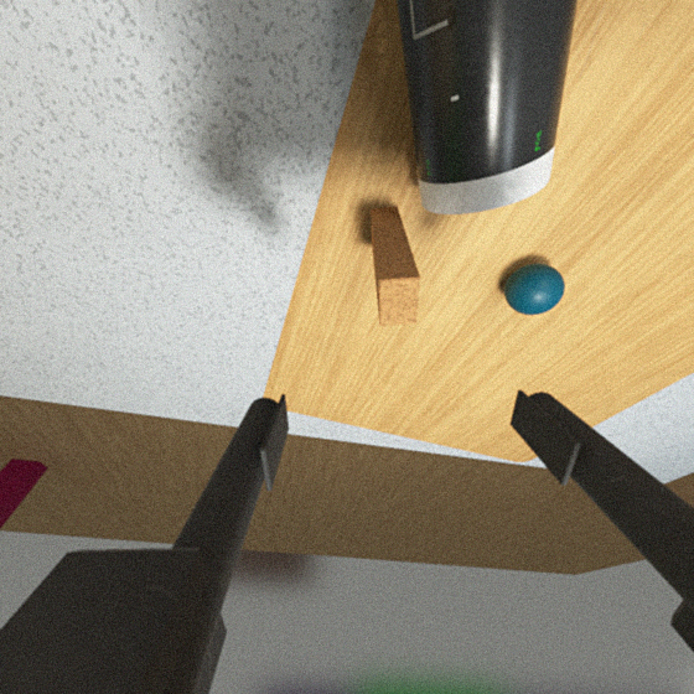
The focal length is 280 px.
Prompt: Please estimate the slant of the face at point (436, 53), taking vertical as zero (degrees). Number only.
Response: 44

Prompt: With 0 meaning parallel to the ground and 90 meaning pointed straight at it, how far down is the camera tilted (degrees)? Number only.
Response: 47

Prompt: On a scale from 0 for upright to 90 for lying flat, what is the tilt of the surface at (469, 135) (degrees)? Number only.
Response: 66

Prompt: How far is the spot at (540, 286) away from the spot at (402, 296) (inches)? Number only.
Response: 5

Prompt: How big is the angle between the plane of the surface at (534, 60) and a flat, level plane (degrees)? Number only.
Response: 17

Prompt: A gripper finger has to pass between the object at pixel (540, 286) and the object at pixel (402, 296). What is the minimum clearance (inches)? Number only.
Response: 4

